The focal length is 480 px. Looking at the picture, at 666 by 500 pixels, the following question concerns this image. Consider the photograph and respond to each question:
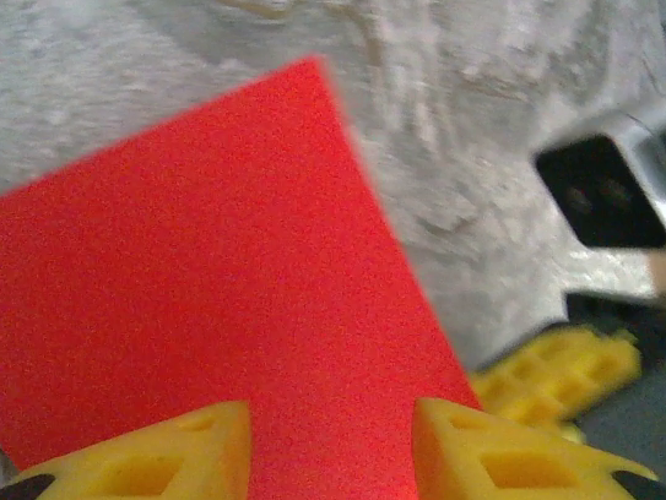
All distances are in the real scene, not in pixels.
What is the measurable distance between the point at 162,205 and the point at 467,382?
0.099m

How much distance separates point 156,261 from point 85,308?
1.7 centimetres

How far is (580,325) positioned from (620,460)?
0.105m

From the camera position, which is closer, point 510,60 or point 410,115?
point 410,115

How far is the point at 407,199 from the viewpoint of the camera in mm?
178

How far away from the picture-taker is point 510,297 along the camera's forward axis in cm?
22.6

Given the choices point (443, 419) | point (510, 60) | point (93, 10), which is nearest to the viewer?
point (443, 419)

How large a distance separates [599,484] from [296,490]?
79 mm

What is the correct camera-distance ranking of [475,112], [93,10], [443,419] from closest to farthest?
[443,419] < [93,10] < [475,112]

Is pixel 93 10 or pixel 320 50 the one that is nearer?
pixel 93 10

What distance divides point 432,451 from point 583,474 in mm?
23

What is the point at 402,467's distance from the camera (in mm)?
133

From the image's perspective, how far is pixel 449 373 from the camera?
0.139 meters

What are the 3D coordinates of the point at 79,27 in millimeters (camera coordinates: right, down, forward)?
(-56, -49, 103)

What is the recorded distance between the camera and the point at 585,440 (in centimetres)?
11.6

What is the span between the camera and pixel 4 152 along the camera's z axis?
93mm

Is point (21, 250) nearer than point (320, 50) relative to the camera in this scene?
Yes

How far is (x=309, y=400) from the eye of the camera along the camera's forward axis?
0.121 meters

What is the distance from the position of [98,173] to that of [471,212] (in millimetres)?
152

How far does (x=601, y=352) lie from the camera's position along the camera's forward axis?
0.138m

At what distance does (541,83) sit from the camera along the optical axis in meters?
0.256

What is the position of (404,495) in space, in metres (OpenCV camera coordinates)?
(0.020, 0.068, 0.134)

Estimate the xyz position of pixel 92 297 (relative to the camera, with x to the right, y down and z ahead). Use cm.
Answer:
(-4.9, 1.0, 9.6)
